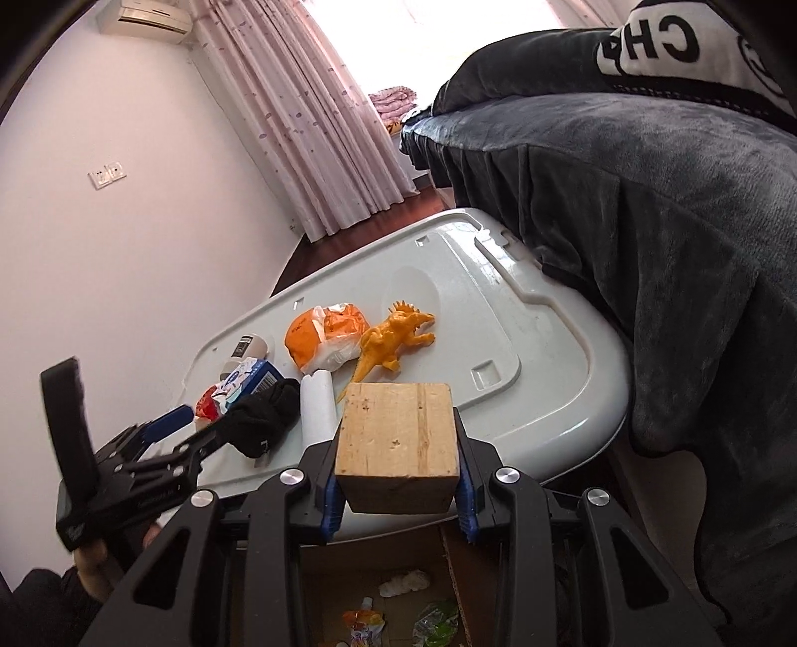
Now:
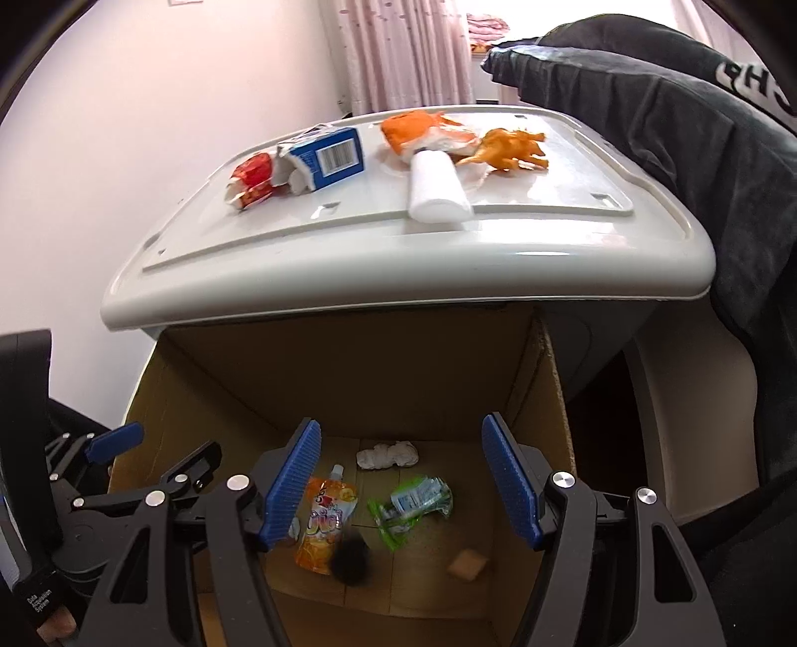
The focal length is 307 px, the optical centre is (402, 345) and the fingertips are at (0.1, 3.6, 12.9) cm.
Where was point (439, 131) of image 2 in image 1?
[327, 345]
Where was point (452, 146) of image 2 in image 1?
[341, 356]
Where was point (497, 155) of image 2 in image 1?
[376, 359]
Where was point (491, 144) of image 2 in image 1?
[367, 352]
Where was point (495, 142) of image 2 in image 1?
[369, 349]
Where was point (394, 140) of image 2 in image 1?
[296, 361]
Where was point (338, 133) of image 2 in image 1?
[256, 372]
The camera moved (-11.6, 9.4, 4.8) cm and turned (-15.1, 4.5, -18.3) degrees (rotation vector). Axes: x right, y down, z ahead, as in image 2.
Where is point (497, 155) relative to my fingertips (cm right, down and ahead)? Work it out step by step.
Same point in image 1: (376, 359)
Lens distortion: too large to triangulate
Depth ≈ 21.2 cm
Right of the camera ≈ 7.9 cm
Down from the camera ≈ -16.0 cm
From the fingertips = (right, down, depth) - fingertips = (7.9, -16.0, 21.2) - (0.1, 3.6, 12.9) = (7.8, -19.6, 8.3) cm
Between the fingers? no
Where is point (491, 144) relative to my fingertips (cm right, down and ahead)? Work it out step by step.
Same point in image 1: (367, 352)
Lens distortion: too large to triangulate
Depth ≈ 21.1 cm
Right of the camera ≈ 7.5 cm
Down from the camera ≈ -17.1 cm
From the fingertips = (right, down, depth) - fingertips = (7.5, -17.1, 21.1) - (0.1, 3.6, 12.9) = (7.4, -20.7, 8.2) cm
Between the fingers? no
